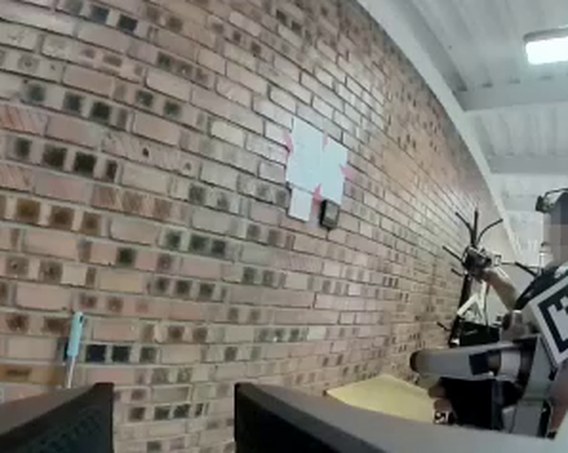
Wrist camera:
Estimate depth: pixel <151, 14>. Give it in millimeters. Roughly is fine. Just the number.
590
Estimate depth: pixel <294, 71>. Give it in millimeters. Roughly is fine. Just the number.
949
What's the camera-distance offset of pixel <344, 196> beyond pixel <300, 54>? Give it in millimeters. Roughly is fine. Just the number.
181
